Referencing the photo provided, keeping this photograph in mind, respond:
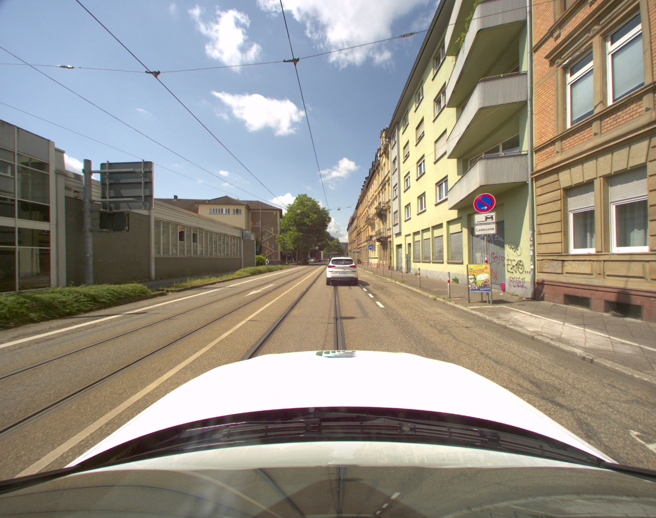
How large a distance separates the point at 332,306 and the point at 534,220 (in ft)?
24.0

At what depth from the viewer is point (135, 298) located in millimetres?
9809

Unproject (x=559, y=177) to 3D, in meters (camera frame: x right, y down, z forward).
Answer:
(6.74, -2.35, 7.30)

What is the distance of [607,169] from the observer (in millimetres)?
6024

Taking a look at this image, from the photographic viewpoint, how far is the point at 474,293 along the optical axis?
9796 mm

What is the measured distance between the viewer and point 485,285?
11351mm

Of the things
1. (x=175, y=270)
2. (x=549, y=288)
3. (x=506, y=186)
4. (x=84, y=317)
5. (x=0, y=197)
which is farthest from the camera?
(x=175, y=270)

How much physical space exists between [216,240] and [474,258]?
25.8 meters

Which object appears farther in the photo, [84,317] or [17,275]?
[17,275]

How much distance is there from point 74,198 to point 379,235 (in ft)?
89.4

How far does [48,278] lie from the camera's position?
11694 millimetres

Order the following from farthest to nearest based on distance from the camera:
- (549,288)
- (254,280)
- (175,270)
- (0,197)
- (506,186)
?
1. (175,270)
2. (254,280)
3. (0,197)
4. (506,186)
5. (549,288)

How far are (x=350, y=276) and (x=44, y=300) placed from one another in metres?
11.2

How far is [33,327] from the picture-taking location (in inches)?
236

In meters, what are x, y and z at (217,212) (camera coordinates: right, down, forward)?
(-25.70, -9.86, 54.56)

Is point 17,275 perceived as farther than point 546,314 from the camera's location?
Yes

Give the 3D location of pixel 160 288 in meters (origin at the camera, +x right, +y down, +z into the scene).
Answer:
(-9.21, 1.63, 13.10)

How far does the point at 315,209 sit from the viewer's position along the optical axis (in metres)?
58.7

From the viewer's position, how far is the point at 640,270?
213 inches

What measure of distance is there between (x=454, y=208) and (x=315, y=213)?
47230 mm

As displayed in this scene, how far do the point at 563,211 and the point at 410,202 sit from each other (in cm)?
1448

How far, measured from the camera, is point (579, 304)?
6.89 meters

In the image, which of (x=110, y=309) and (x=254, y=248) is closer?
(x=110, y=309)
